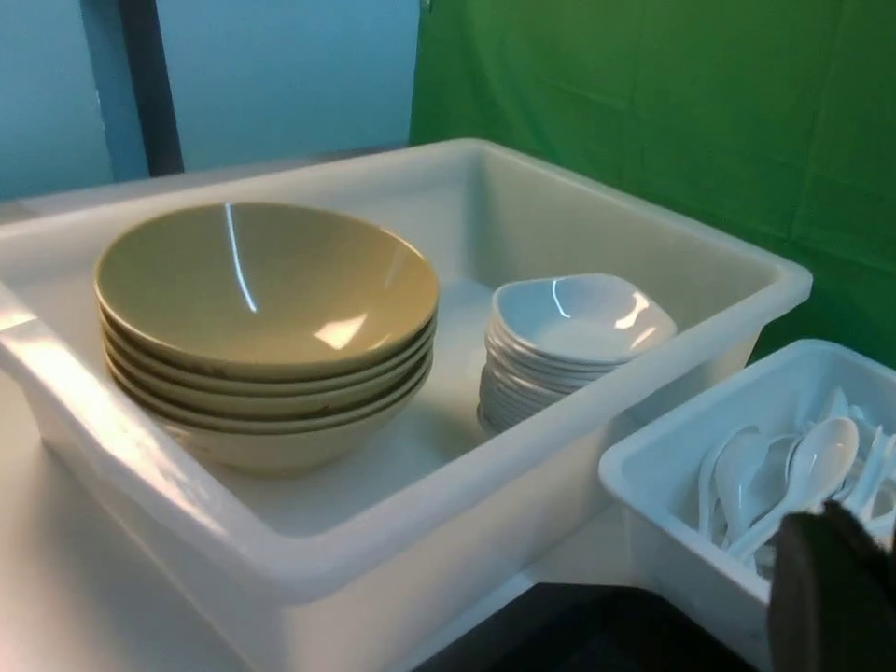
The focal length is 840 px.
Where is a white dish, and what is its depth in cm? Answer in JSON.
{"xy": [582, 318], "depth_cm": 63.5}
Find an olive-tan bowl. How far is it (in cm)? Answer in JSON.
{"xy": [267, 292], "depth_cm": 66.0}
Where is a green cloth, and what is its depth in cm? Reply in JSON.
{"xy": [885, 133], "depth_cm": 64.3}
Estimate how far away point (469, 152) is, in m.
0.87
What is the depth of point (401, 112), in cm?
117.2
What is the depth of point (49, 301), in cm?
60.5
